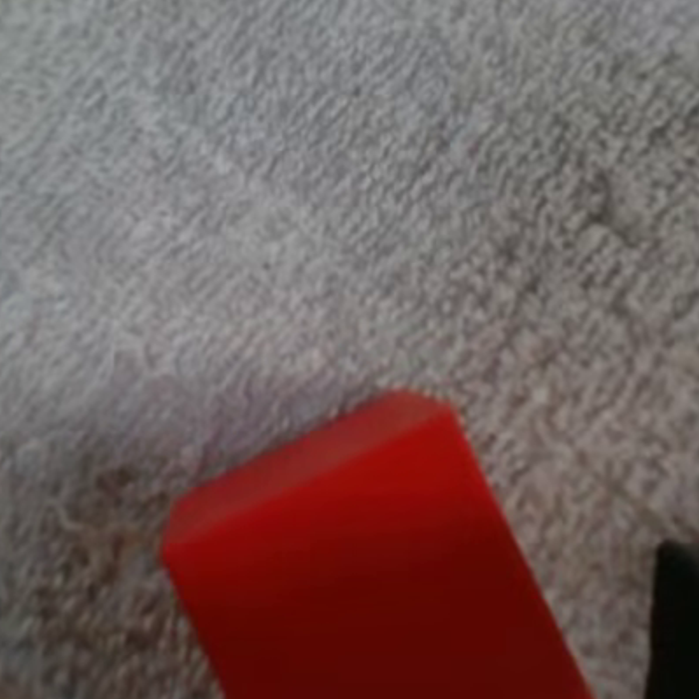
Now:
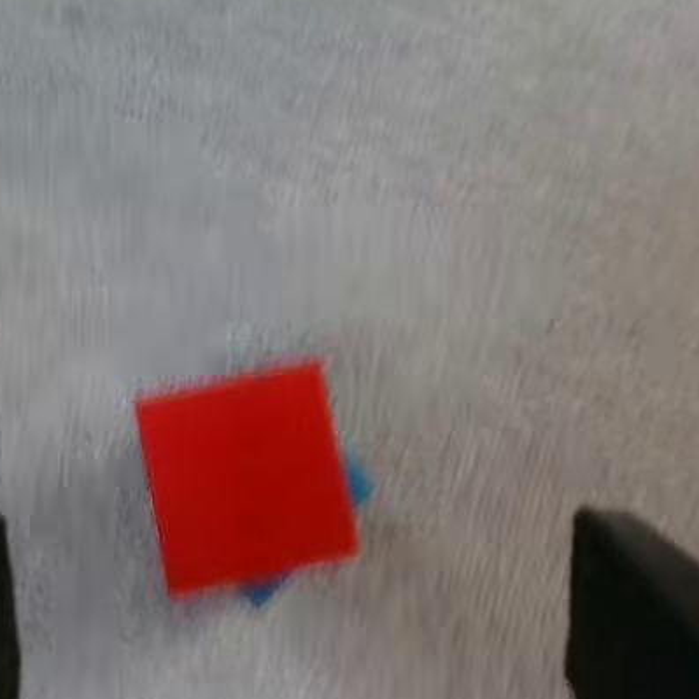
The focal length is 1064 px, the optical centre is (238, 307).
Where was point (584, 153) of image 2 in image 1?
out of view
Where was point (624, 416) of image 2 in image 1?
out of view
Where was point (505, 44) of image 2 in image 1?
out of view
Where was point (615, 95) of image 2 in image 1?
out of view
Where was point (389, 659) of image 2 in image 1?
out of view
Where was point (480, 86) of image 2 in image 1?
out of view
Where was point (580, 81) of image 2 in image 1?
out of view
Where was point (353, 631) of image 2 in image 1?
out of view
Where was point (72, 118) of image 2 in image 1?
out of view
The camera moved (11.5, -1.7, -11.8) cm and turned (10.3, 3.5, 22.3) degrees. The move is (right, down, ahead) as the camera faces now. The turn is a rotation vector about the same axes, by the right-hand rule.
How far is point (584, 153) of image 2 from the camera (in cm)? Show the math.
In image 1: out of view, so can't triangulate
Depth: about 28.7 cm
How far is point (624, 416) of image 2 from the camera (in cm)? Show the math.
In image 1: out of view, so can't triangulate
Depth: about 27.4 cm
